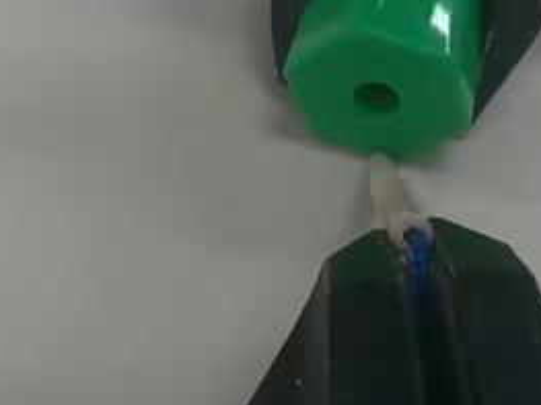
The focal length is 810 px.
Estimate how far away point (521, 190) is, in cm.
14.2
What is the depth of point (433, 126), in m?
0.13
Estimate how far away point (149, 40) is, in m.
0.15
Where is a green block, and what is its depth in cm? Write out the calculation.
Pixel: (381, 70)
Edge pixels: (306, 9), (478, 66)
Size in the image = √((478 − 306)² + (66 − 9)²) = 181 px
Actual size ≈ 2.9 cm
Depth = focal length × actual size / size in the image = 810 × 2.9 / 181 = 13.0 cm
